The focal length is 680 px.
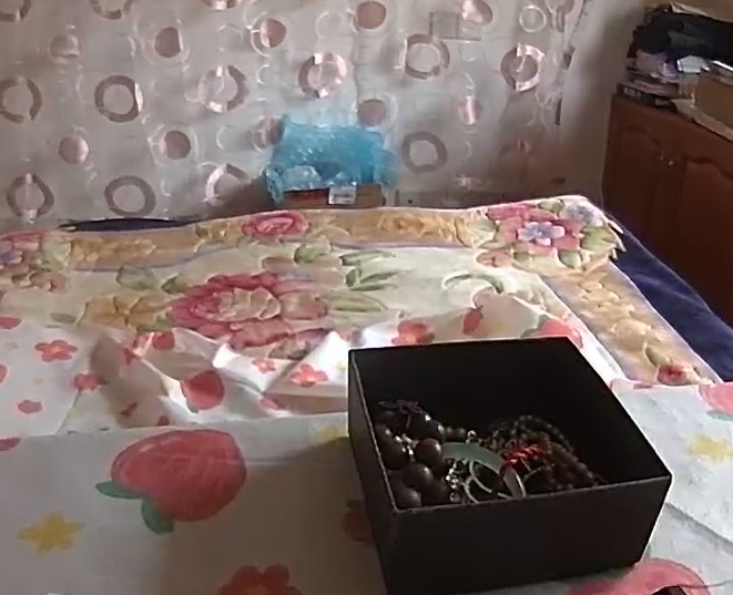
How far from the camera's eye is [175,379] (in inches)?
35.60

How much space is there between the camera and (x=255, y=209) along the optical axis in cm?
217.0

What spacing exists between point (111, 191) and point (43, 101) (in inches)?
14.55

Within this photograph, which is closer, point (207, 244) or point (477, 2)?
point (207, 244)

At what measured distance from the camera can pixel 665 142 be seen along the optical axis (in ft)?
6.441

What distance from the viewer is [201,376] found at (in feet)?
2.977

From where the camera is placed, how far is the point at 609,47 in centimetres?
213.5

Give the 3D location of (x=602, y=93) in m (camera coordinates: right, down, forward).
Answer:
(0.806, -0.728, 2.200)

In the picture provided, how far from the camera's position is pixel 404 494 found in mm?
290

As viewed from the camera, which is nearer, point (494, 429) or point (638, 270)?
point (494, 429)

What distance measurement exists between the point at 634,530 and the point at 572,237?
47.01 inches

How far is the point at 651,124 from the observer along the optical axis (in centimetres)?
202.0

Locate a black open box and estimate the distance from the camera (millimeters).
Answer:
(521,527), 264 millimeters

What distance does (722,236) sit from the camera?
5.675ft

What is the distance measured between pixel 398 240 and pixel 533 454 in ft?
3.607

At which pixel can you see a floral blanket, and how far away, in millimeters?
[299,285], 1229 millimeters

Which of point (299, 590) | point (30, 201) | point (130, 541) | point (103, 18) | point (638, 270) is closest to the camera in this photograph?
point (299, 590)

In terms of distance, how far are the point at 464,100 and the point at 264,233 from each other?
39.96 inches

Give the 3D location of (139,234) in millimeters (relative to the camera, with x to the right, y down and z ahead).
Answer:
(-482, -145, 1402)
